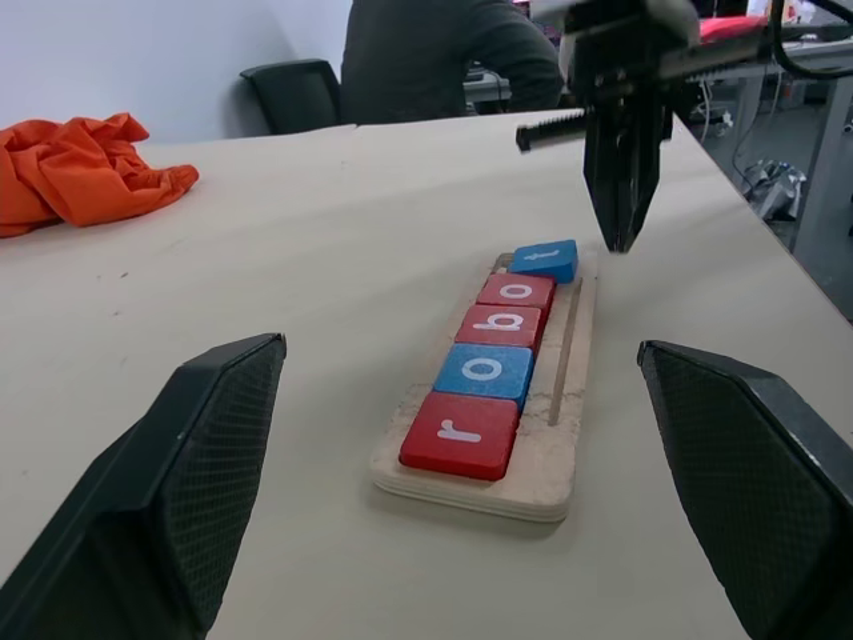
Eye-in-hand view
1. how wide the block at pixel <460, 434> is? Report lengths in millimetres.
31 millimetres
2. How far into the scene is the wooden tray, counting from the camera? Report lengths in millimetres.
145 millimetres
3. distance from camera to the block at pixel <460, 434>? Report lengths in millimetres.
159 millimetres
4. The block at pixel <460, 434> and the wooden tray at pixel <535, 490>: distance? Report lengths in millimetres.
27 millimetres
